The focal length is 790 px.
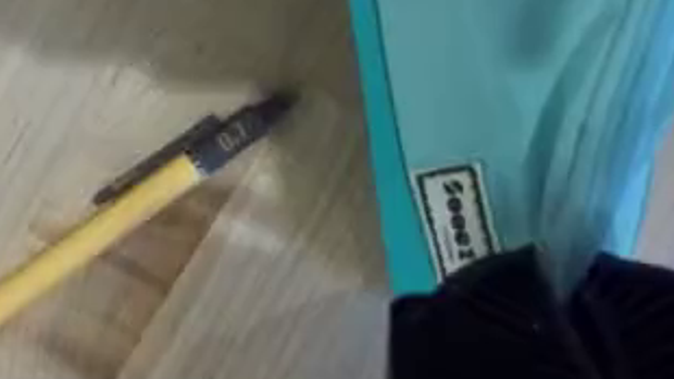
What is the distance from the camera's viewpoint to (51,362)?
24.5 centimetres

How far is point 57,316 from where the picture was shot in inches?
9.61

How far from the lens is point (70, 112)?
239 millimetres

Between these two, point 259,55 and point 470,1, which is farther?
point 259,55

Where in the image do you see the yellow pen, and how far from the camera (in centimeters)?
(53,264), 23.5 centimeters

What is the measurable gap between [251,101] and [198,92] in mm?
16

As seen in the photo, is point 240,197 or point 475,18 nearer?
point 475,18

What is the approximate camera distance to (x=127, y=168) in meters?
0.243

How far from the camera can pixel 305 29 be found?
0.806ft

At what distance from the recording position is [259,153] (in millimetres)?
248

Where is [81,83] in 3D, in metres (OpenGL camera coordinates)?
(-0.075, 0.031, -0.238)

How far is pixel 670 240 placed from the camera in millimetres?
272

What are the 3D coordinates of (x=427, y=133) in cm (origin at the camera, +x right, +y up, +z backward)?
(2.5, 1.5, -21.4)

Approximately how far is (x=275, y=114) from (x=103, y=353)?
0.091m

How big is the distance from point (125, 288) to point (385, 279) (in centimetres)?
8.2

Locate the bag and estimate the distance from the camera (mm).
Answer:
(518, 20), 197 mm

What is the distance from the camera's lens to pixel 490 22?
20.3 cm

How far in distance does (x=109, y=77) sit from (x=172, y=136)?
0.082 feet
